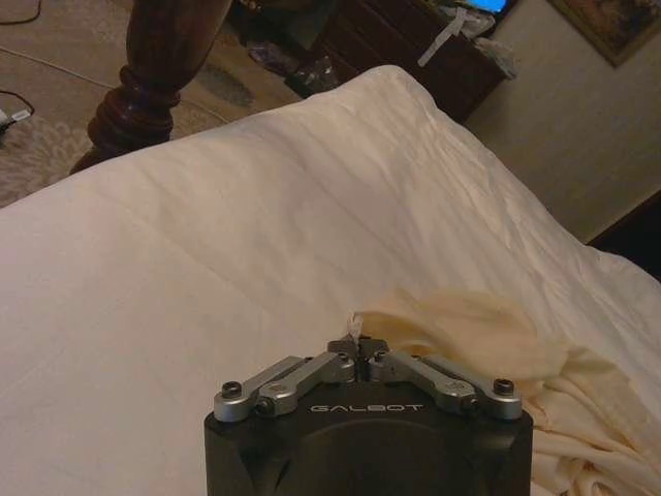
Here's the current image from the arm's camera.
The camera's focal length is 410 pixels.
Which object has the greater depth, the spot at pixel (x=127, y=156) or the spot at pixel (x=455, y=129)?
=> The spot at pixel (x=455, y=129) lies farther out.
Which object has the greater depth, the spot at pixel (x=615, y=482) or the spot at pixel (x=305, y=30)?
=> The spot at pixel (x=305, y=30) lies farther out.
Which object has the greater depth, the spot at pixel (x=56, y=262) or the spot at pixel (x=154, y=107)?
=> The spot at pixel (x=154, y=107) lies farther out.
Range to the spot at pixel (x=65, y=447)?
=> Roughly 0.141 m.
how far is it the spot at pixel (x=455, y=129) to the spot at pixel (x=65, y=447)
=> About 1.425 m.
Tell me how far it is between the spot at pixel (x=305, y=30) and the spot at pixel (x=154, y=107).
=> Looks like 3.119 m.
